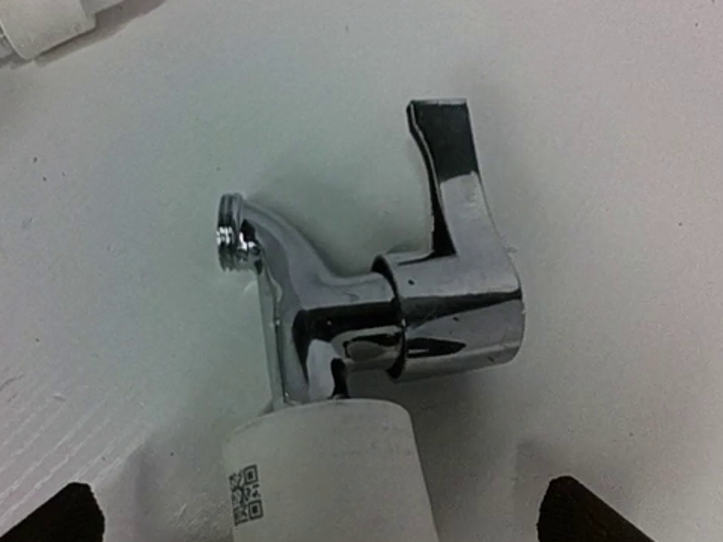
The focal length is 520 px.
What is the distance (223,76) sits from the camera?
15.9 centimetres

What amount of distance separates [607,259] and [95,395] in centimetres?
15.3

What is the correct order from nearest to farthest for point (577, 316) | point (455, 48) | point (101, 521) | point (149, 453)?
point (101, 521) < point (149, 453) < point (577, 316) < point (455, 48)

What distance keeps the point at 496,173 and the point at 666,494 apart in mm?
112

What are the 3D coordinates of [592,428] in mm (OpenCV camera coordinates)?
(65, 44, 131)

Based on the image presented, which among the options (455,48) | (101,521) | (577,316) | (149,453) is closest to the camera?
(101,521)

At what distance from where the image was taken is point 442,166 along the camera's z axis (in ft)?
0.416

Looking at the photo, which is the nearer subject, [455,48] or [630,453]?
[630,453]

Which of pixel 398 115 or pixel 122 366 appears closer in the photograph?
pixel 122 366

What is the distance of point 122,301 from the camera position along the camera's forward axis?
0.129 m

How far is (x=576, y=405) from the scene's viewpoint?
0.133 m

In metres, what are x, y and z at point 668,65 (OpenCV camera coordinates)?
(0.138, -0.089, 0.191)

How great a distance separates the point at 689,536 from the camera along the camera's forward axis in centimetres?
12.2

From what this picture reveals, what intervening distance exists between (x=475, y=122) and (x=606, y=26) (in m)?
0.096

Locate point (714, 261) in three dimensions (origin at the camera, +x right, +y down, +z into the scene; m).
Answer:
(0.126, -0.002, 0.157)

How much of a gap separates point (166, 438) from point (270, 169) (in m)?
0.081

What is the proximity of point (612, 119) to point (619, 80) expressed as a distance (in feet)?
0.080

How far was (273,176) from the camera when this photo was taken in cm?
14.7

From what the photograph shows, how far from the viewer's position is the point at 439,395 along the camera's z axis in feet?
0.428

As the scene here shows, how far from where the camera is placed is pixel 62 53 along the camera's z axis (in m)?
0.157

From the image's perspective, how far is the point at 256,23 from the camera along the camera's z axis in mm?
170

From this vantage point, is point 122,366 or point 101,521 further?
point 122,366

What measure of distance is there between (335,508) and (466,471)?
0.057 meters
